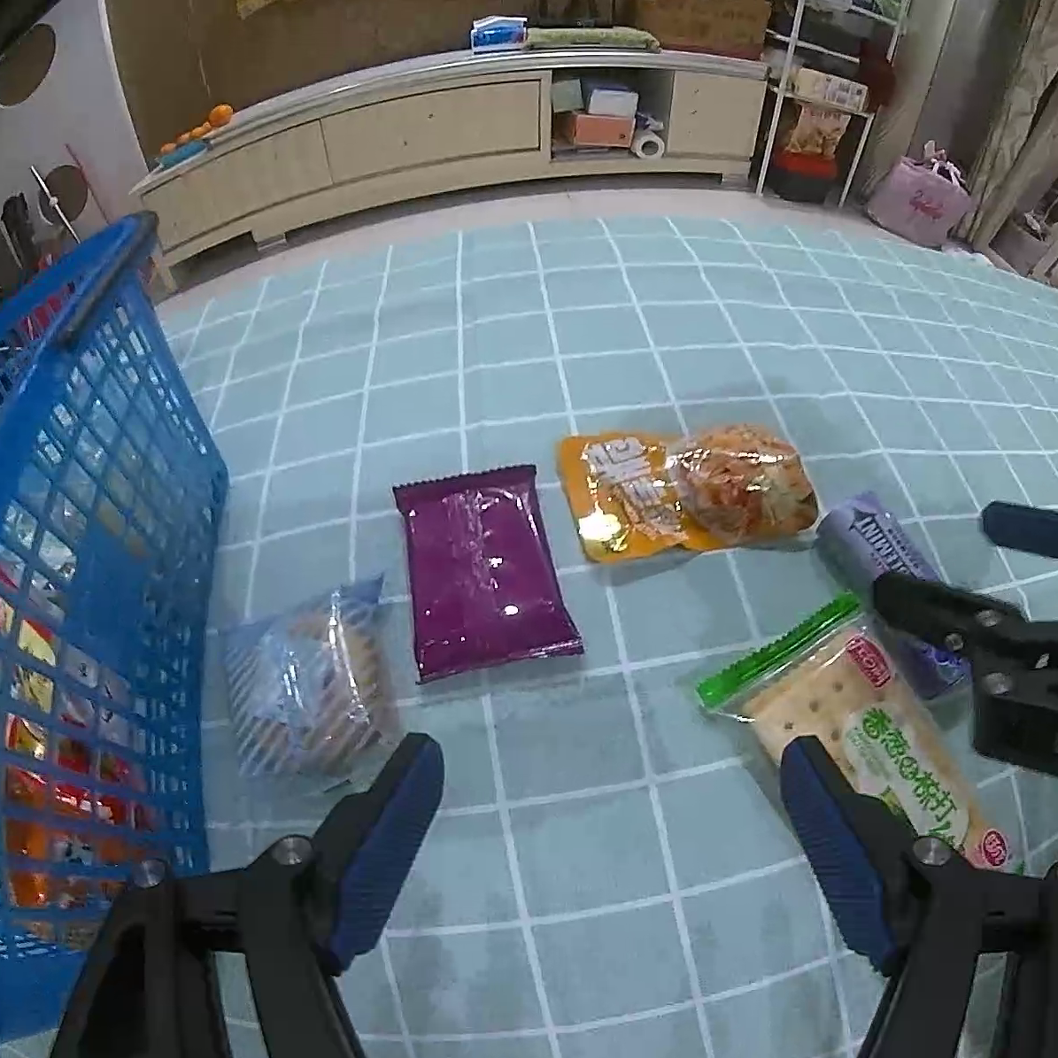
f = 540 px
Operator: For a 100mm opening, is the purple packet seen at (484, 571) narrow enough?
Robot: Yes
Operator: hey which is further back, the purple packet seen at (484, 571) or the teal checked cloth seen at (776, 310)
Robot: In this photo, of the purple packet seen at (484, 571) and the teal checked cloth seen at (776, 310), the more distant one is the teal checked cloth.
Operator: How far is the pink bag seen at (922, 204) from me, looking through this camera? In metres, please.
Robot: The depth of the pink bag seen at (922, 204) is 1.086m.
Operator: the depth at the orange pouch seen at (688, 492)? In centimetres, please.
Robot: From the lens, the orange pouch seen at (688, 492) is about 19.2cm away.
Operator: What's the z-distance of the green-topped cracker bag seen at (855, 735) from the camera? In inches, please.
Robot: The green-topped cracker bag seen at (855, 735) has a depth from the camera of 6.0in.
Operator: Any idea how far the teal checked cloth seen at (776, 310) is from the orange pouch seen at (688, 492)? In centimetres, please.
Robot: The estimated distance from the orange pouch seen at (688, 492) to the teal checked cloth seen at (776, 310) is 15.3cm.
